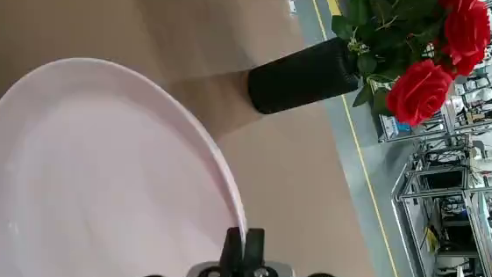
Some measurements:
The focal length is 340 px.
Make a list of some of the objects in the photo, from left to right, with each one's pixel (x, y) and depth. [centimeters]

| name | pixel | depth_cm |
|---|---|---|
| black vase | [325, 69] | 54.9 |
| red rose | [423, 89] | 46.6 |
| red rose | [467, 30] | 45.0 |

